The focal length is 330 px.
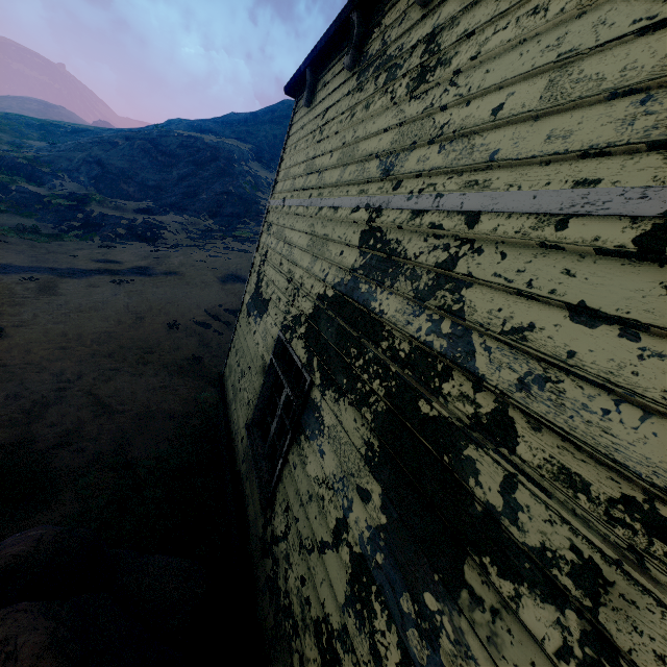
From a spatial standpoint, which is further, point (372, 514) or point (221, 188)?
point (221, 188)

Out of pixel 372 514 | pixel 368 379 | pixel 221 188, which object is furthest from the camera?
pixel 221 188

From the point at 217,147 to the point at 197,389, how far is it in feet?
95.2

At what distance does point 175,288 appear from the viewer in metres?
13.6

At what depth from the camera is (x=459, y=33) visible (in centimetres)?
219

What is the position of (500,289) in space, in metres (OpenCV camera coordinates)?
(0.77, -0.20, 1.53)

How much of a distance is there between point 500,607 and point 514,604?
0.26 feet

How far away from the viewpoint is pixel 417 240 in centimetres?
216

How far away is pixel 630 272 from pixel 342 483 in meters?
2.02

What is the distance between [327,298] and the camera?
129 inches

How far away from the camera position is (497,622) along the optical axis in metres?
1.25

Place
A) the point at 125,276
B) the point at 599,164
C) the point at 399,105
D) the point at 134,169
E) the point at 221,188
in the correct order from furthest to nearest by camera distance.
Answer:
1. the point at 134,169
2. the point at 221,188
3. the point at 125,276
4. the point at 399,105
5. the point at 599,164

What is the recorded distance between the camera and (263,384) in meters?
4.51

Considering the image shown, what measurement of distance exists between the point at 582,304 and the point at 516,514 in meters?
0.81

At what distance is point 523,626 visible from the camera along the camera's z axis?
3.86 feet

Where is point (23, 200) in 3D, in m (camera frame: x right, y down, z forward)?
(-20.18, -8.65, 21.70)

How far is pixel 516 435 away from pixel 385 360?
0.98 metres

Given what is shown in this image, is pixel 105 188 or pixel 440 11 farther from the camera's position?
pixel 105 188

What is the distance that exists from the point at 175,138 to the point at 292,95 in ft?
101

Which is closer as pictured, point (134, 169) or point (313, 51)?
point (313, 51)

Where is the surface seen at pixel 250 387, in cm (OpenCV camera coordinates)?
(-130, 84, 524)

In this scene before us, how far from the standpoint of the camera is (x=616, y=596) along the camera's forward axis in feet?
3.16

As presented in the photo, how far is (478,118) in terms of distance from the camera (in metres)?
1.87
